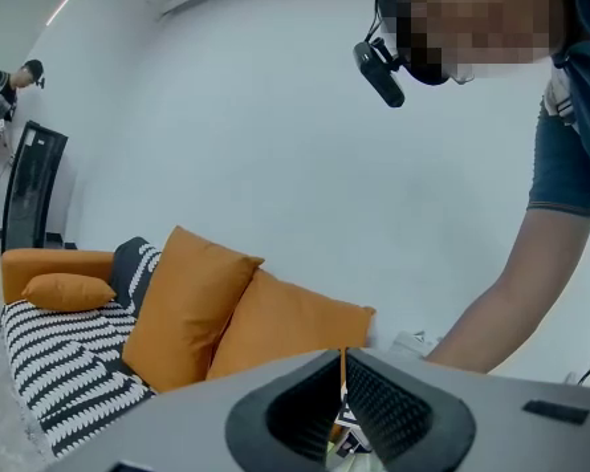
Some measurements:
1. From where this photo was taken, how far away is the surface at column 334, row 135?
Roughly 26.8 in.
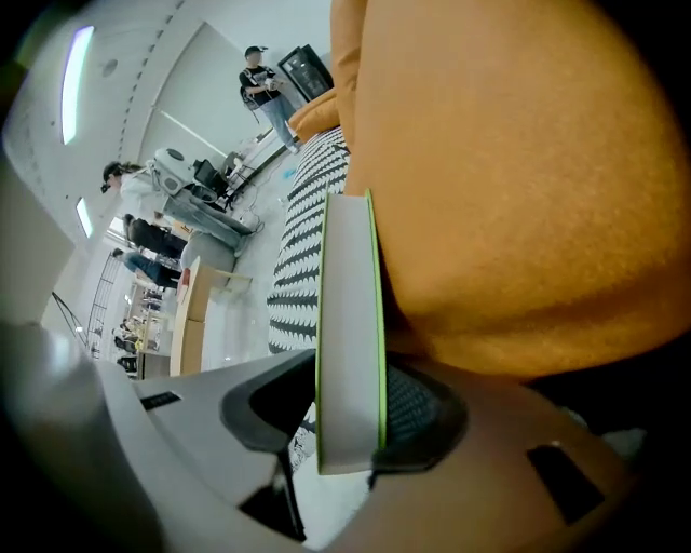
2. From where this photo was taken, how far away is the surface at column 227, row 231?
Roughly 59.0 in.
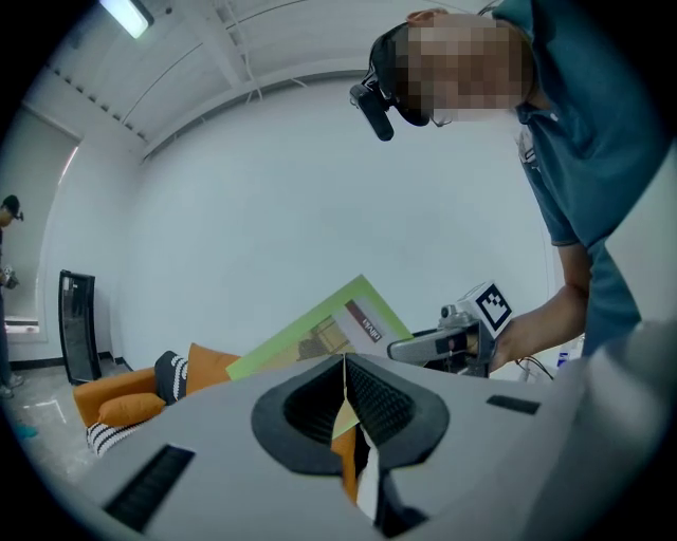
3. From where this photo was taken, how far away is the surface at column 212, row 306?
Roughly 29.0 in.
